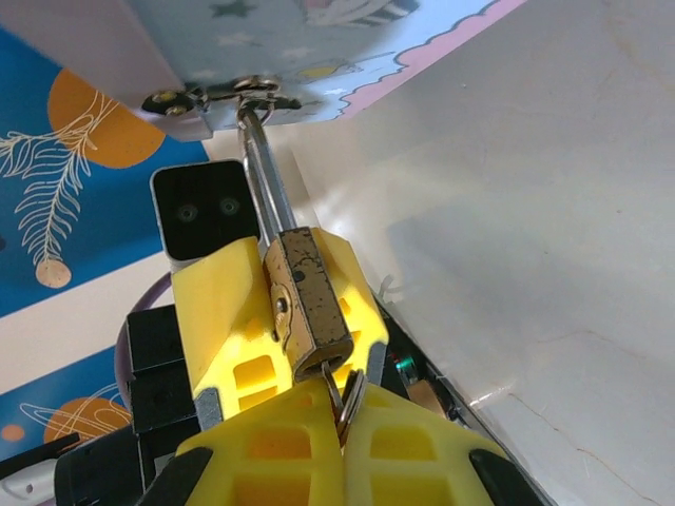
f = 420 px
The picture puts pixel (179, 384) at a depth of 15.2 cm.
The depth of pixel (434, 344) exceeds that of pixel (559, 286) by 19.0 cm.
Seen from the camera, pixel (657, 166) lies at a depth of 9.1 cm.
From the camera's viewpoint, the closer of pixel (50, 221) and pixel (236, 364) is pixel (236, 364).
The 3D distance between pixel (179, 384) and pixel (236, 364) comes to 6.8 cm.
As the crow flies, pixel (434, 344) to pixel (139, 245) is 55.0 cm.
